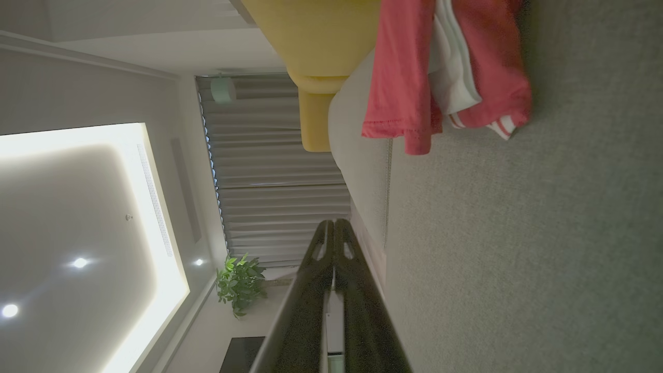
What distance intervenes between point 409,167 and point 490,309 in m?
0.180

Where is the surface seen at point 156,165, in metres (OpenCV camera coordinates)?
(-2.063, -0.486, 2.958)

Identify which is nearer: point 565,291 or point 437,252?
point 565,291

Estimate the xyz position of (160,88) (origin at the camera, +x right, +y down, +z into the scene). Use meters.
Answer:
(-2.071, -1.426, 3.017)

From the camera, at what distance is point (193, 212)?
12.453 feet

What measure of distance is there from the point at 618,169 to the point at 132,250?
3202 mm

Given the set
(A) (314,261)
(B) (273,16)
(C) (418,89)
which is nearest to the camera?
(A) (314,261)

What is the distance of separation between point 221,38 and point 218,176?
240.5 cm

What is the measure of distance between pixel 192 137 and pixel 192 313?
2.440m

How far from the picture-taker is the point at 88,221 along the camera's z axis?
2011 millimetres

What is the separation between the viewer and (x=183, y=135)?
3.512 m

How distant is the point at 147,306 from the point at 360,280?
11.224ft

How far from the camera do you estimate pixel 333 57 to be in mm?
911

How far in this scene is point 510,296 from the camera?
15.4 centimetres

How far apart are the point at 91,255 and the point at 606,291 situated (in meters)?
2.852

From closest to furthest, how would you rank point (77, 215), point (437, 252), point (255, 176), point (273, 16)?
1. point (437, 252)
2. point (273, 16)
3. point (77, 215)
4. point (255, 176)

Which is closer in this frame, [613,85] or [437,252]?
[613,85]

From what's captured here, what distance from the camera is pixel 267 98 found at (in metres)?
3.465

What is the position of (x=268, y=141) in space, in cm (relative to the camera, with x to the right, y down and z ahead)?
(-91.1, -93.9, 366.7)

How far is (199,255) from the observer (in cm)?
390.7

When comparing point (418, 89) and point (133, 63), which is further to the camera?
point (133, 63)

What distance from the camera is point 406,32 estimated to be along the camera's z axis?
0.159 metres

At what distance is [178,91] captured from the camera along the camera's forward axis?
3321 millimetres
